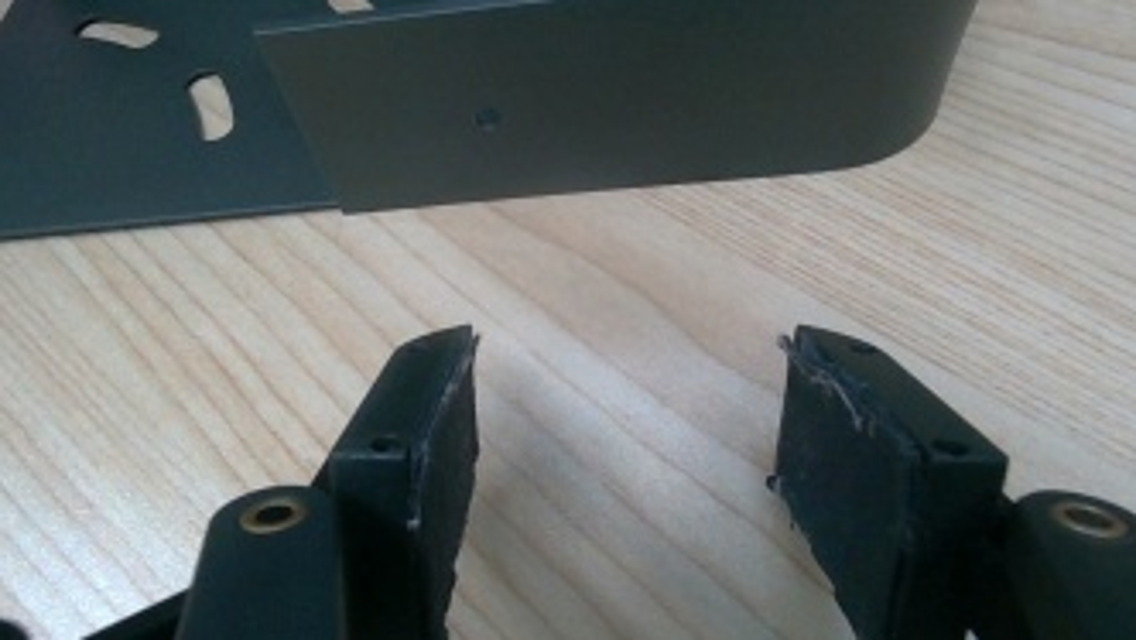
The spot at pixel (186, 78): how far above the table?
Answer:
It's 0.0 centimeters up.
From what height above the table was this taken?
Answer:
The camera is at 10.7 centimeters.
